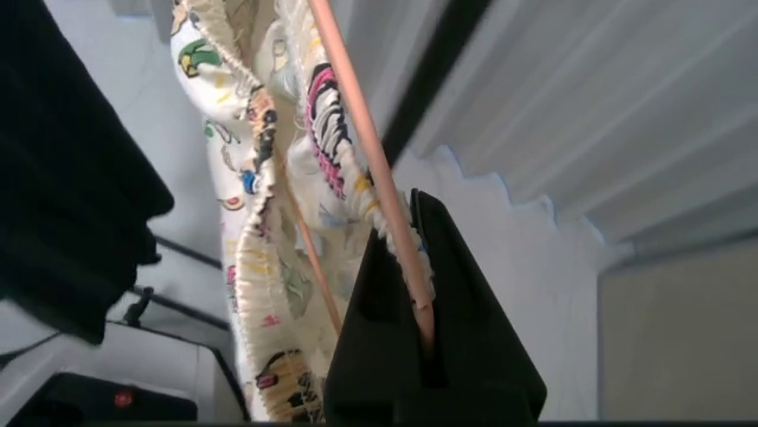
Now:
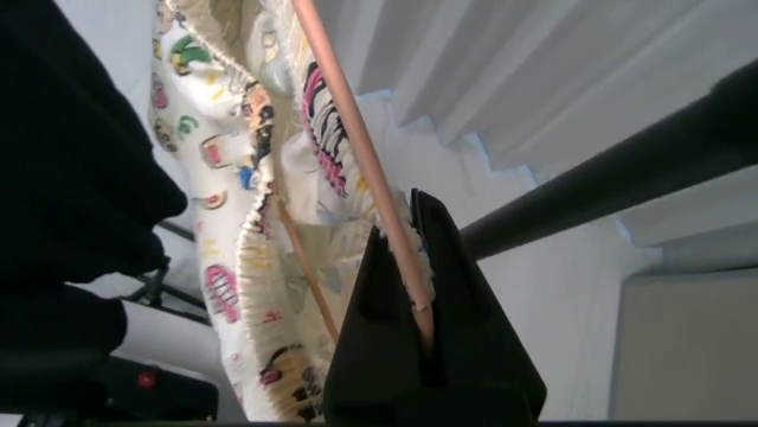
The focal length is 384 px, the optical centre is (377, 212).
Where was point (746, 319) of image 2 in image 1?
[711, 293]
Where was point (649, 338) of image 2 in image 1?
[628, 326]
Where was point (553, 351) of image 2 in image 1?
[538, 346]
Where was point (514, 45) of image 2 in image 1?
[470, 53]
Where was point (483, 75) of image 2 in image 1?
[447, 84]
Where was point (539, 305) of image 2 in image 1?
[520, 301]
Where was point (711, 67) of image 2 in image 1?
[639, 58]
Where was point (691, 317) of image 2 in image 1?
[663, 299]
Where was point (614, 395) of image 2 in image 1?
[601, 384]
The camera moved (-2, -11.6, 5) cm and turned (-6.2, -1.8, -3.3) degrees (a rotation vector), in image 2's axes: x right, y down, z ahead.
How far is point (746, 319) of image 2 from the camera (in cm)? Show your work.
Match in image 1: (711, 293)
Lens distortion: small
With the camera's turn undone = (711, 293) rotated by (6.2, 1.8, 3.3) degrees = (722, 272)
Shift in y = 272 - 319 = -47 px
Pixels from centre = 272 - 212 = 60 px
Depth = (focal length × move down - pixels from centre × move ahead) / shift = (384 × (-11.6) - 60 × 5) / (-47) = (-4454.4 - 300) / (-47) = -4754.4 / (-47) = 101.2 cm
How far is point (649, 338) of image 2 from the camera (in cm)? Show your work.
Match in image 1: (628, 326)
Lens distortion: small
With the camera's turn undone = (628, 326) rotated by (6.2, 1.8, 3.3) degrees = (632, 298)
Shift in y = 298 - 338 = -40 px
Pixels from centre = 298 - 212 = 86 px
Depth = (focal length × move down - pixels from centre × move ahead) / shift = (384 × (-11.6) - 86 × 5) / (-40) = (-4454.4 - 430) / (-40) = -4884.4 / (-40) = 122.1 cm
